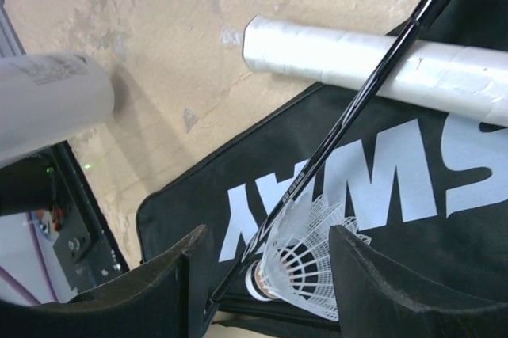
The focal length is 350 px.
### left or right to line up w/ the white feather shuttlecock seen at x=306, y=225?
right

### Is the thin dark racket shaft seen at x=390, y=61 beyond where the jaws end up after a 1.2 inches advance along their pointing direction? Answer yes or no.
yes

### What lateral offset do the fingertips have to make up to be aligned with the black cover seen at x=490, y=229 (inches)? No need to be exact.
right by 4 inches

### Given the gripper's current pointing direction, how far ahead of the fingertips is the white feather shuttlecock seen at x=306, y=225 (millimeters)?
33 millimeters

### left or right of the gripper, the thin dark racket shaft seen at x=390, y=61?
right

